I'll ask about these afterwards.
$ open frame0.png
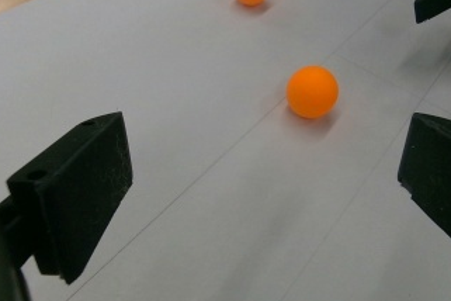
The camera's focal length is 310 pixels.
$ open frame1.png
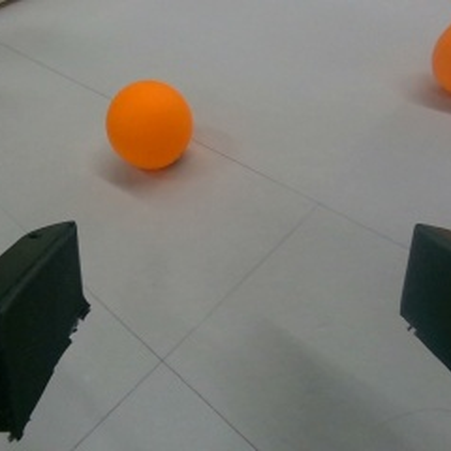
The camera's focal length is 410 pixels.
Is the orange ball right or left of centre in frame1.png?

Left

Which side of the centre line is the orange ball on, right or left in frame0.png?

Right

